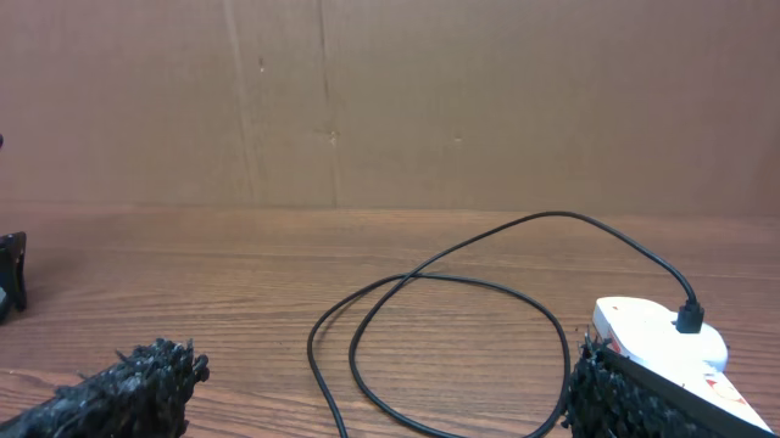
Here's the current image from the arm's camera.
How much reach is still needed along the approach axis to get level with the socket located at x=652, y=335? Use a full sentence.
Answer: Only counting the approach direction, the socket located at x=652, y=335 is forward of the fingertip plane by 6.1 inches.
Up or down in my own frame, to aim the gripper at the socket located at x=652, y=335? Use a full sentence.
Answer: In the gripper frame, pointing straight at the socket located at x=652, y=335 requires the gripper to move down.
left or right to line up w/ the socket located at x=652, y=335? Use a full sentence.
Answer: For alignment with the socket located at x=652, y=335, the direction of travel is right.
